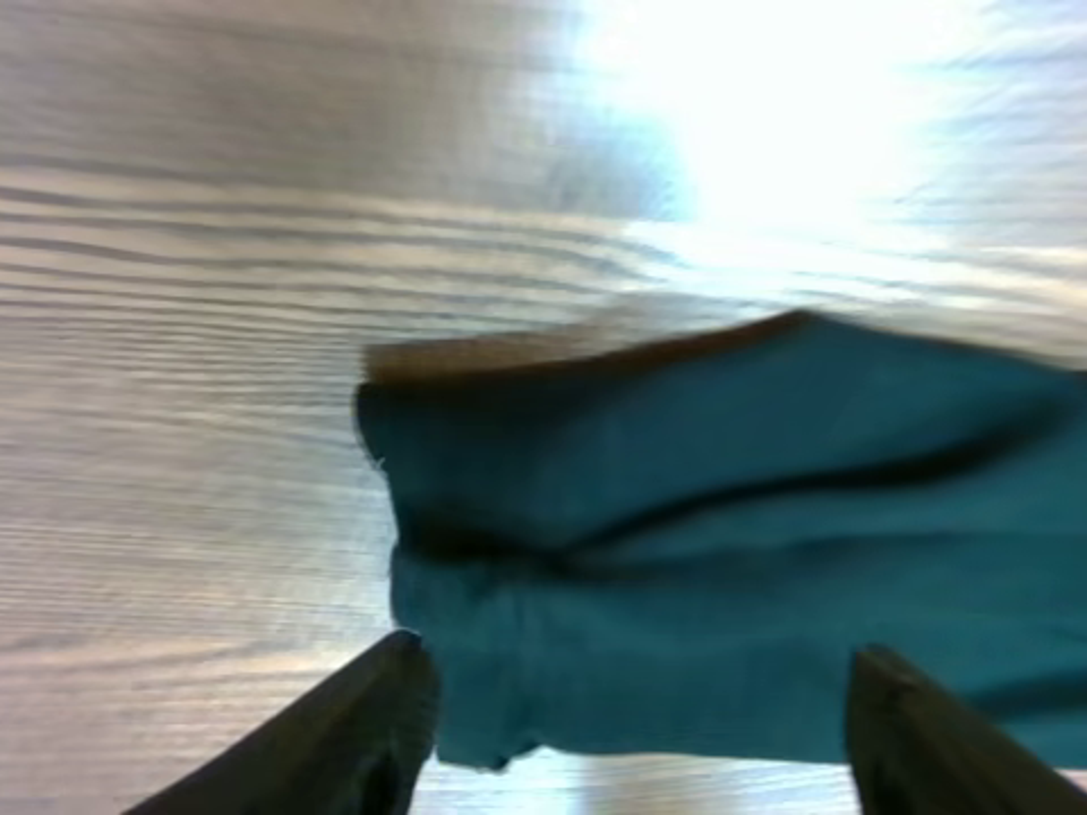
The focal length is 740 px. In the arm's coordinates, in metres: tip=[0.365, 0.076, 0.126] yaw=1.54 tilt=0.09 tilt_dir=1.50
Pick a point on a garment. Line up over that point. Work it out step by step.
Garment: at (721, 512)
Going straight down, the gripper lands at: (597, 314)
Error right in the picture ≈ 0.040 m
Error up in the picture ≈ -0.067 m
Picture right, in the arm's axes = (cos(yaw), sin(yaw)) = (cos(1.54), sin(1.54)) = (0.031, 1.000)
Picture up, in the arm's axes = (-sin(yaw), cos(yaw)) = (-1.000, 0.031)
Move = error right * picture right + error up * picture up = 0.040 * (0.031, 1.000) + (-0.067) * (-1.000, 0.031) = (0.068, 0.038) m
Target = tip + move = (0.365, 0.076) + (0.068, 0.038) = (0.433, 0.114) m
Length of the move = sqrt(0.068^2 + 0.038^2) = 0.078 m
Lined up before the move (within 0.02 m)? 0.078 >= 0.02, so no
